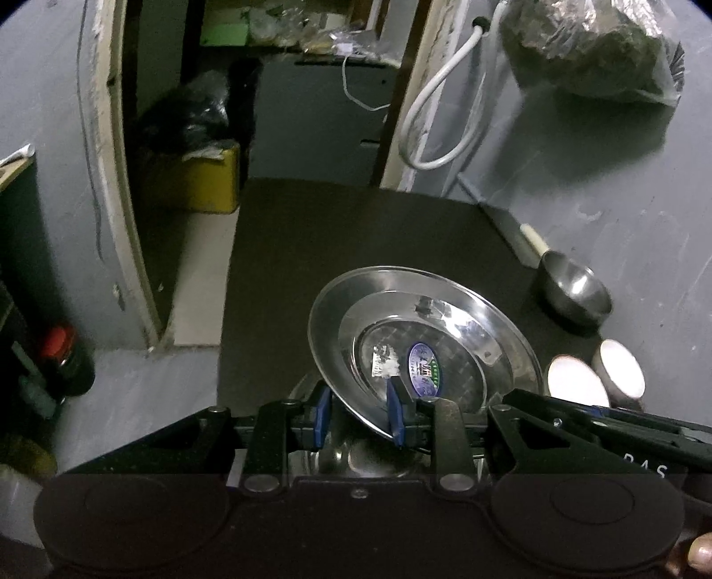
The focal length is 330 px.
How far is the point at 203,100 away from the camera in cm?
126.9

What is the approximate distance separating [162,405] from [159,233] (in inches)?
37.74

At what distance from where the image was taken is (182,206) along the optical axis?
1.532 meters

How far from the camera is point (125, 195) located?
0.670m

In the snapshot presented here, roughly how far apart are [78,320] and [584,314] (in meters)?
1.339

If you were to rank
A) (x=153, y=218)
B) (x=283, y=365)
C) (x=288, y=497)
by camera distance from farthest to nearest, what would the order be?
(x=153, y=218), (x=283, y=365), (x=288, y=497)

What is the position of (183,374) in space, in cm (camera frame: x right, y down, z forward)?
(-60.6, 23.5, 101.0)

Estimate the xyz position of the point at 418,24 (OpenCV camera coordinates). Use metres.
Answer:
(0.140, -0.677, 0.575)

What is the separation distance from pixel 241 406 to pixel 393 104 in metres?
0.822

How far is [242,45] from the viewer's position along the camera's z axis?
123.5 cm

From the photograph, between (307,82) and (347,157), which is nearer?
(307,82)

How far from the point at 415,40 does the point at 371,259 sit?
2.092 feet

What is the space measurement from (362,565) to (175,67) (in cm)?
205.2

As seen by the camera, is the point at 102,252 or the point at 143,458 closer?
the point at 143,458

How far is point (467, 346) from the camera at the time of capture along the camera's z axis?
0.221 meters

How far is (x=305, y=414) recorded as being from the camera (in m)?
0.099

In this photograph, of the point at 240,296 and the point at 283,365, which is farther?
the point at 240,296

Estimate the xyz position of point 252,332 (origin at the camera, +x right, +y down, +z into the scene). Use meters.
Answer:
(-0.094, 0.022, 0.279)

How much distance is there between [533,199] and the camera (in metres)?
0.527

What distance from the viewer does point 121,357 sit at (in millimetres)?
974

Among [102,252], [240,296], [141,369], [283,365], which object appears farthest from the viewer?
[141,369]

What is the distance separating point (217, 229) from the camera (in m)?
1.569

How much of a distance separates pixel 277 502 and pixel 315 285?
0.290 meters
